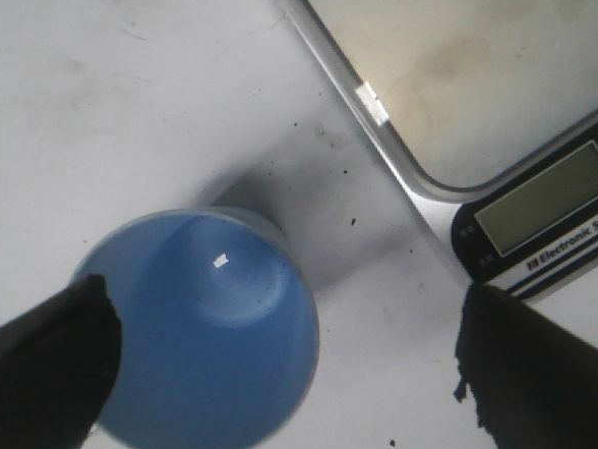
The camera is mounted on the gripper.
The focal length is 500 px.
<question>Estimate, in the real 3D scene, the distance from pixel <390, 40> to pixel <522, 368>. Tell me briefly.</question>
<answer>Roughly 12.9 cm.</answer>
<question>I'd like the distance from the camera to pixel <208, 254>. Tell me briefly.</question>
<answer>It's 22.6 cm away.</answer>
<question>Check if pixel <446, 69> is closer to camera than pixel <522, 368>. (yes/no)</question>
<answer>no</answer>
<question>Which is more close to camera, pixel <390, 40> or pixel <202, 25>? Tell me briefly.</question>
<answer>Pixel <390, 40> is closer.</answer>
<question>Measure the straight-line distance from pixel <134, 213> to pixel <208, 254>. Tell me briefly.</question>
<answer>Looks like 3.8 cm.</answer>
